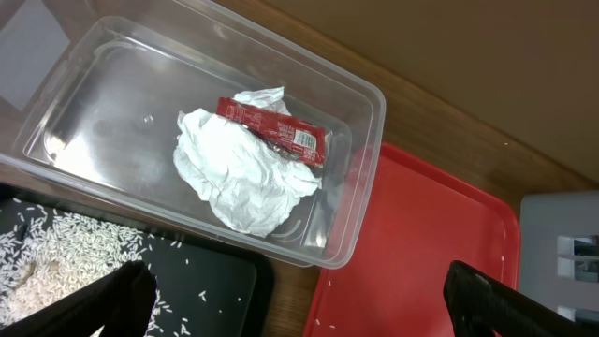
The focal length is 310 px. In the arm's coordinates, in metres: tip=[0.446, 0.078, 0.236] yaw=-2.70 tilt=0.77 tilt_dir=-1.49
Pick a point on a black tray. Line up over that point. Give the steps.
Black tray: pixel (227, 271)
Where the gripper would land: (223, 257)
Gap right in the image ~ 0.005 m
Gap up in the image ~ -0.015 m
Image right, in the arm's axes = (cos(yaw), sin(yaw)) = (cos(-2.70), sin(-2.70)) = (-0.904, -0.427)
Image up, in the arm's axes = (-sin(yaw), cos(yaw)) = (0.427, -0.904)
Move = gap right * image right + gap up * image up = 0.005 * (-0.904, -0.427) + (-0.015) * (0.427, -0.904) = (-0.011, 0.011) m
Goal = tip + move = (0.446, 0.078) + (-0.011, 0.011) = (0.435, 0.089) m
Length of the move = sqrt((-0.011)**2 + 0.011**2) = 0.016 m
Lined up before the move (within 0.02 m)? 0.016 < 0.02, so yes
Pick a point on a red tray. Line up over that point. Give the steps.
Red tray: pixel (437, 223)
Where the gripper would land: (223, 257)
Gap right in the image ~ 0.287 m
Gap up in the image ~ 0.045 m
Image right, in the arm's axes = (cos(yaw), sin(yaw)) = (cos(-2.70), sin(-2.70)) = (-0.904, -0.427)
Image up, in the arm's axes = (-sin(yaw), cos(yaw)) = (0.427, -0.904)
Move = gap right * image right + gap up * image up = 0.287 * (-0.904, -0.427) + 0.045 * (0.427, -0.904) = (-0.240, -0.163) m
Goal = tip + move = (0.446, 0.078) + (-0.240, -0.163) = (0.206, -0.085) m
Length of the move = sqrt((-0.240)**2 + (-0.163)**2) = 0.290 m
Lined up before the move (within 0.02 m)? 0.290 >= 0.02, so no
